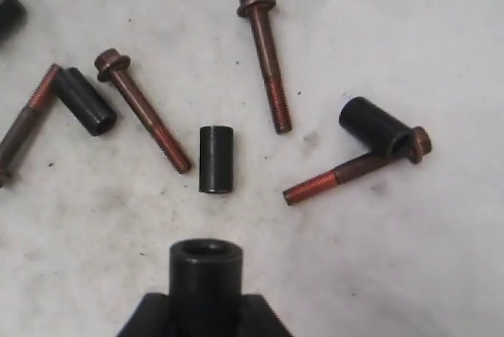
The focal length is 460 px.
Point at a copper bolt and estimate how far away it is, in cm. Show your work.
Pixel: (369, 162)
Endpoints: (294, 204), (429, 139)
Size in the image = sqrt((429 - 294)**2 + (204 - 139)**2) = 150 px
Physical size ~ 7.3 cm
Depth = focal length * physical size / size in the image = 460 * 7.3 / 150 = 22.4 cm
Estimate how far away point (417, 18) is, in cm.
24.2
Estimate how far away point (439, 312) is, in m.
0.24
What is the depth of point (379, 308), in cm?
24.0
